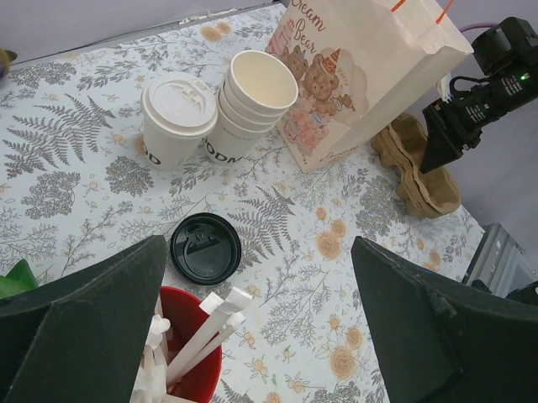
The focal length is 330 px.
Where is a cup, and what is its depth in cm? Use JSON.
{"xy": [180, 112], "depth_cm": 37.4}
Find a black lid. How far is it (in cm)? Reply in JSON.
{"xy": [204, 243], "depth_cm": 42.6}
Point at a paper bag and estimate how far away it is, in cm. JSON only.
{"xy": [363, 58], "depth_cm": 40.6}
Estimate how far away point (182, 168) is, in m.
0.482
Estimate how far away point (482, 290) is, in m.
0.645
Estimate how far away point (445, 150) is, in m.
0.555
